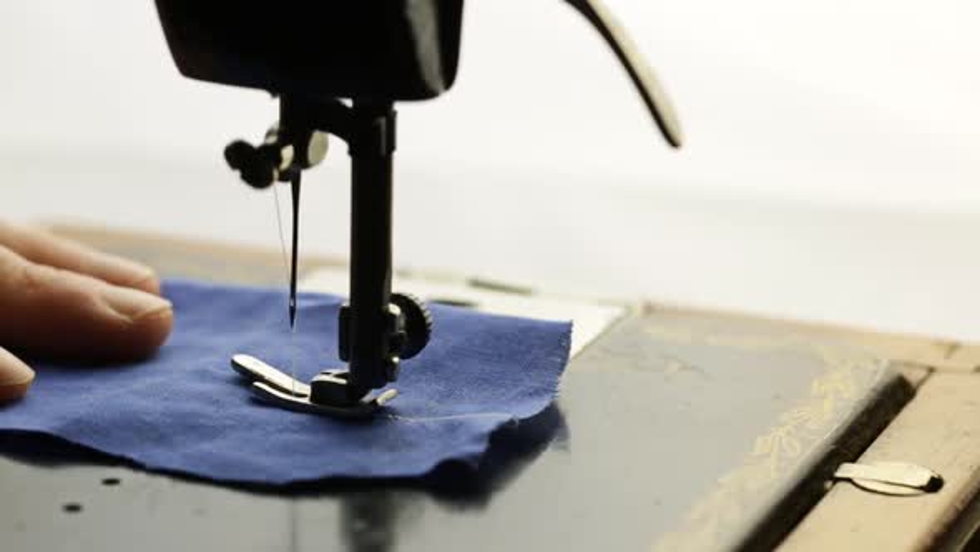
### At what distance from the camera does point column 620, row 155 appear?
0.754m

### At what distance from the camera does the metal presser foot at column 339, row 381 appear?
0.542m

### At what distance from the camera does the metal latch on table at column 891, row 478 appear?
0.529m

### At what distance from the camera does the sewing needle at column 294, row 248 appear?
0.547m

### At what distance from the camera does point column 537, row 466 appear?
0.522m

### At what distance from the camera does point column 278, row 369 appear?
0.567m

